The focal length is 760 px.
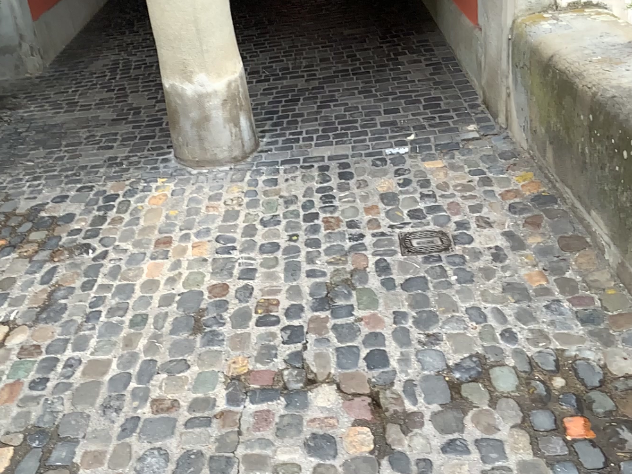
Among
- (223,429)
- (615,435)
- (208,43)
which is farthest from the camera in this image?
(208,43)

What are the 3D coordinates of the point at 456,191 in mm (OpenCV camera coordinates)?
(604, -193, 3350)

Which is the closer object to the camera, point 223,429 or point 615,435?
point 615,435

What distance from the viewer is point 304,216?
330cm

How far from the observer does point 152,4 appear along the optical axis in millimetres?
3559

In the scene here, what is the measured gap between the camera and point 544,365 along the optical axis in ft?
7.66

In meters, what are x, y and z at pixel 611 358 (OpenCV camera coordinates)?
(0.88, 0.36, 2.33)

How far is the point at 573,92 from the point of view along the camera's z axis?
2886 mm

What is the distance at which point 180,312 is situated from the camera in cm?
276

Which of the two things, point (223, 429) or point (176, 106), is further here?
point (176, 106)

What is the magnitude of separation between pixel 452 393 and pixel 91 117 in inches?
130

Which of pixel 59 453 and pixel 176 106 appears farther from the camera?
pixel 176 106

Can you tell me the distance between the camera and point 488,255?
2.89m

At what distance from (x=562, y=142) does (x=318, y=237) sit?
102cm

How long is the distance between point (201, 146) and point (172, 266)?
3.14 ft

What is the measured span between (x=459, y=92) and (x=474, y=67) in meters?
0.16

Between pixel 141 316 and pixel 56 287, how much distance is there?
474 millimetres

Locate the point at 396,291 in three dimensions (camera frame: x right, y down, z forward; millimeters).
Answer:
(287, 195, 2746)

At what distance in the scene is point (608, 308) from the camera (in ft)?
8.31

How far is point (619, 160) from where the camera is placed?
2.54 metres

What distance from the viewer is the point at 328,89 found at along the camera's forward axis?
460 centimetres

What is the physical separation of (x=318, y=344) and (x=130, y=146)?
7.19 ft

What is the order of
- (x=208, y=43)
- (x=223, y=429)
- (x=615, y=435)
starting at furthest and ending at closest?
(x=208, y=43) → (x=223, y=429) → (x=615, y=435)
